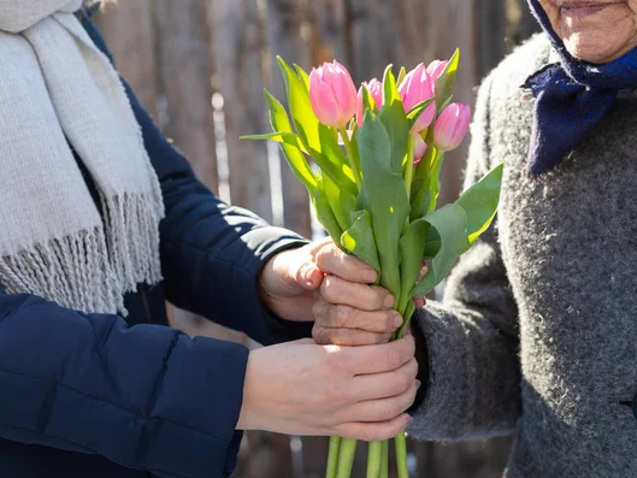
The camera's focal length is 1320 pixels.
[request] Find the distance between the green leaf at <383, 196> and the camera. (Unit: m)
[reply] 1.2 metres.
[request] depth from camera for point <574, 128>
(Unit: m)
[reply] 1.3 metres.
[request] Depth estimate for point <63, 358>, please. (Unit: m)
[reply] 1.2 metres.
